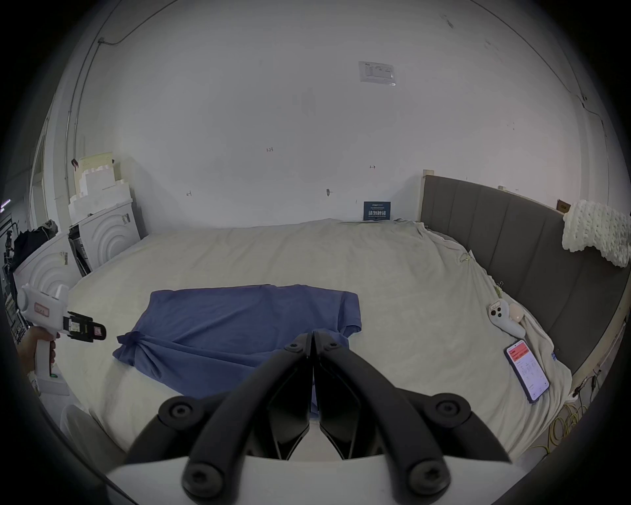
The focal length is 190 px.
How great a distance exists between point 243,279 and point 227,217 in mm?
787

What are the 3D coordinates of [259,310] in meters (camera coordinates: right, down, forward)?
(-0.141, 0.145, 0.443)

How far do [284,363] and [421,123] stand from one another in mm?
1368

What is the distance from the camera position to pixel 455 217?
671mm

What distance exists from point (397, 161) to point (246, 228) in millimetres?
1031

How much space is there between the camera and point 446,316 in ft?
1.227

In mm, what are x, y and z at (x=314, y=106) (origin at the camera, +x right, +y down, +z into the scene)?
(-8, -855, 877)

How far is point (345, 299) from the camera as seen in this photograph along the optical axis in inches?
17.67

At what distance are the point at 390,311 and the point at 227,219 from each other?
1.167 meters

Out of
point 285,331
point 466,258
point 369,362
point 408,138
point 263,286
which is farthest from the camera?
point 408,138

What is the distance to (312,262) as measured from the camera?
2.153 ft

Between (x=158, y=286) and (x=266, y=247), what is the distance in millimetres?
483

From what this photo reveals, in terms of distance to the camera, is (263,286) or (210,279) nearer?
(263,286)

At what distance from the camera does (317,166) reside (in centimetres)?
104.2

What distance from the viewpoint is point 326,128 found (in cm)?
94.0

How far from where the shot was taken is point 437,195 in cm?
81.5

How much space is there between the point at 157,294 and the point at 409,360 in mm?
720

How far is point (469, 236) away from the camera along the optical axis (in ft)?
1.909

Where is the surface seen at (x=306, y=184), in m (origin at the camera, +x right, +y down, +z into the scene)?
(-0.060, -0.417, 1.092)

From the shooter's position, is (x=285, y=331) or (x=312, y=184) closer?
(x=285, y=331)

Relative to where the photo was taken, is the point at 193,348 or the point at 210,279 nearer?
the point at 193,348

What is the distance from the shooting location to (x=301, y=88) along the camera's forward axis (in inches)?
32.39

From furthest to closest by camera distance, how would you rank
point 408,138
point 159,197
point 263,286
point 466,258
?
1. point 159,197
2. point 408,138
3. point 466,258
4. point 263,286
